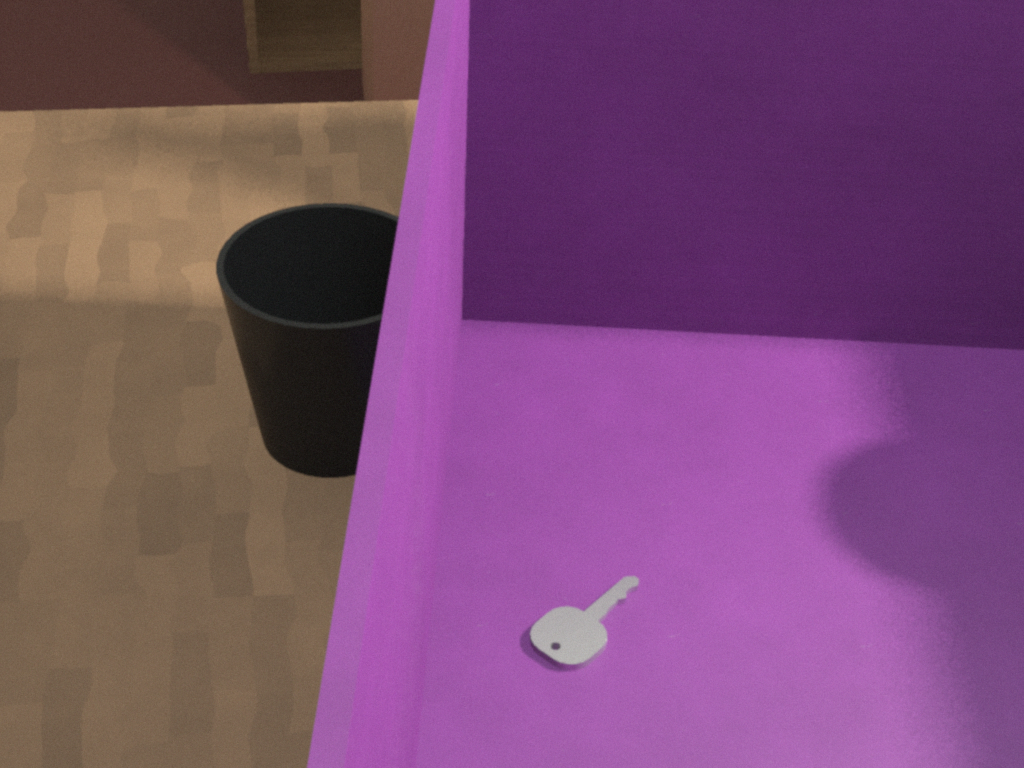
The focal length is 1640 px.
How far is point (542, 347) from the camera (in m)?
0.772
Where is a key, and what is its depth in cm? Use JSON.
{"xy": [577, 629], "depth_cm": 62.8}
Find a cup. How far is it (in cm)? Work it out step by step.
Location: (309, 360)
Edge pixels: (271, 456), (313, 204)
Size in pixels = √((313 − 271)² + (456 − 204)²) = 255 px
Physical size ≈ 10.9 cm
Depth = focal length × physical size / size in pixels = 1640 × 10.9 / 255 = 70.1 cm
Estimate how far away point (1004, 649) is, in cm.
63.4
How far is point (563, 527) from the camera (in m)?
0.677
